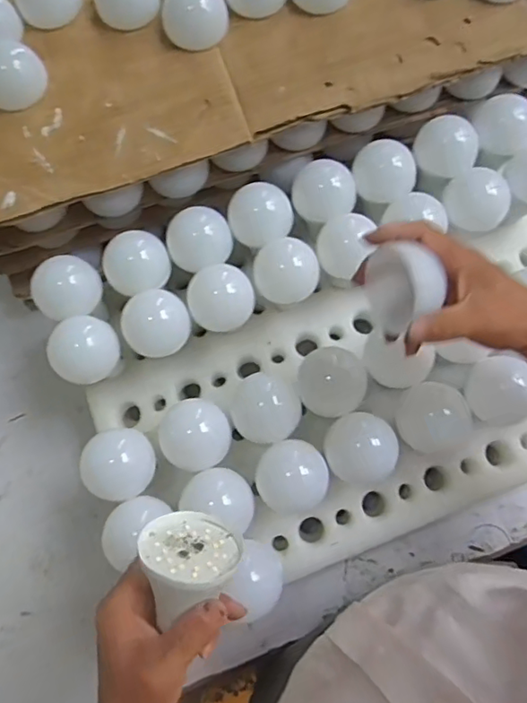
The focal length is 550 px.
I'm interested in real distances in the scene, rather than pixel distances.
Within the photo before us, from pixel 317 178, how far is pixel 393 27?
0.178 m

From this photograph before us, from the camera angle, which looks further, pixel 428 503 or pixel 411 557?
pixel 411 557

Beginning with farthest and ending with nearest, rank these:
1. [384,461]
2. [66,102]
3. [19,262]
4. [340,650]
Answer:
[19,262] > [66,102] > [384,461] > [340,650]

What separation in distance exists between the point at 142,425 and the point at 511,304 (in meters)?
0.391

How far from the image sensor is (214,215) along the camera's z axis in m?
0.565

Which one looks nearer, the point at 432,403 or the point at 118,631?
the point at 118,631

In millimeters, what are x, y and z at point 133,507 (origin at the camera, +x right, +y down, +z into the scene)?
(-116, 139, 498)

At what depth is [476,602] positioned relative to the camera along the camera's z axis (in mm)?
371

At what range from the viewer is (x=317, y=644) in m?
0.438

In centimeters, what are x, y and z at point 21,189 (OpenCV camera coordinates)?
(-23.3, -15.6, 53.4)

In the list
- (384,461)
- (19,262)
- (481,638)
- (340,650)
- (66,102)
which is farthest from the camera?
(19,262)

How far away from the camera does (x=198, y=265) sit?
1.809 ft

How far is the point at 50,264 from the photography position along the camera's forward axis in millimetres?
547

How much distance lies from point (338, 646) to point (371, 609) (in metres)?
0.037

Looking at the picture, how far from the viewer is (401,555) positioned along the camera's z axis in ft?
2.057

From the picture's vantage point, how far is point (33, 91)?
548mm

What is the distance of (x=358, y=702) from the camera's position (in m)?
0.359

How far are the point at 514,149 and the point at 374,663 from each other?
0.505 meters

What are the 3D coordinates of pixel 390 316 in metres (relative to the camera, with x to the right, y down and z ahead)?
(0.098, -0.028, 0.429)

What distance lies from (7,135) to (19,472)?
36.8 centimetres

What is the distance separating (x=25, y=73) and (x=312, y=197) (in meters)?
0.307

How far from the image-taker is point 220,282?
542mm

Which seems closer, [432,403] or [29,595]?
[432,403]
